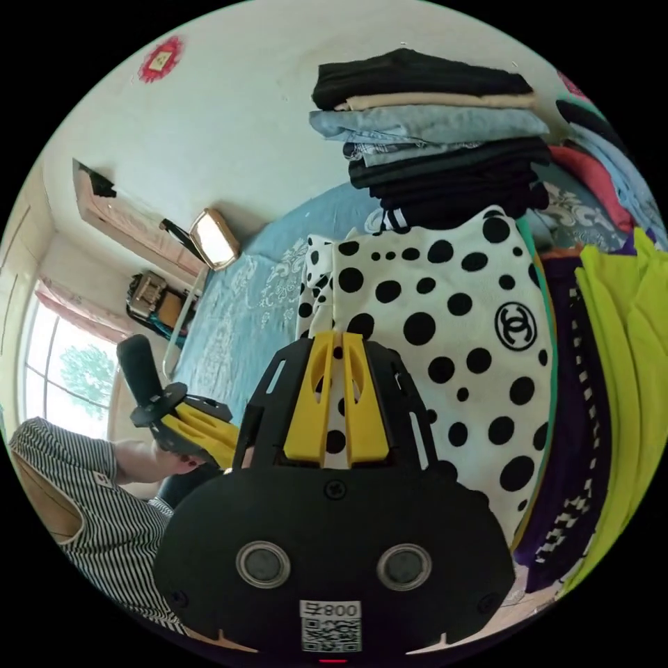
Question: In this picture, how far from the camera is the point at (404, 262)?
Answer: 21.6 centimetres

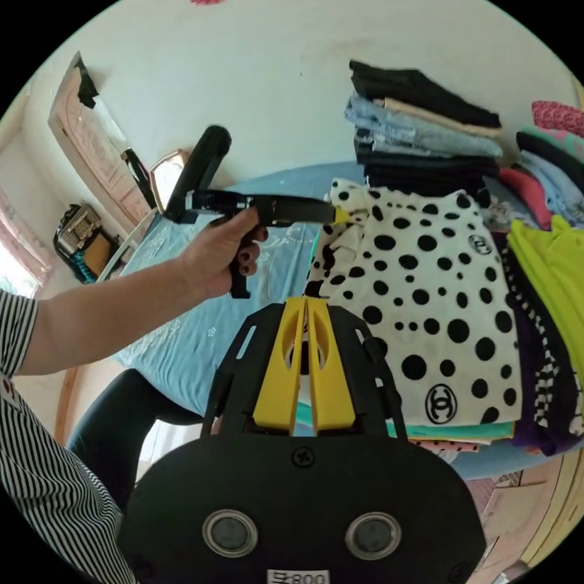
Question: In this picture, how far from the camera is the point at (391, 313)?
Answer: 23.1 centimetres

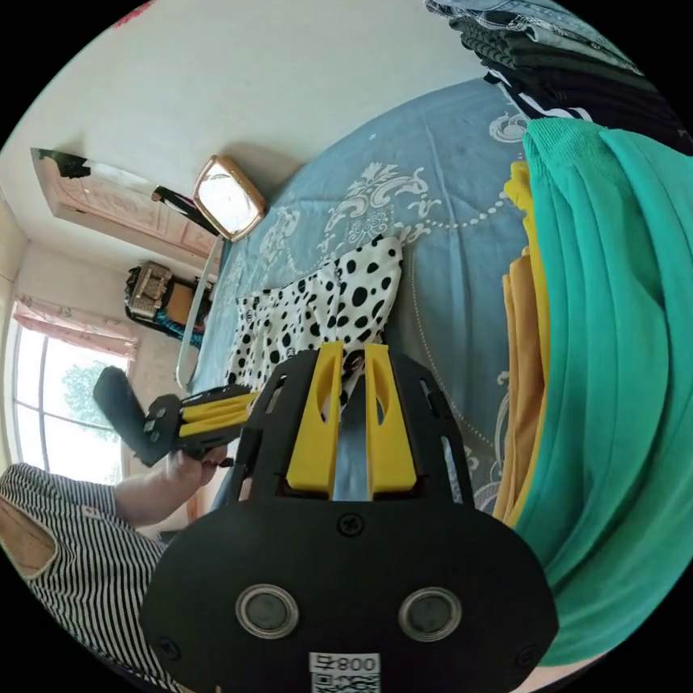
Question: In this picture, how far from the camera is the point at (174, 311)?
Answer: 222.7 centimetres

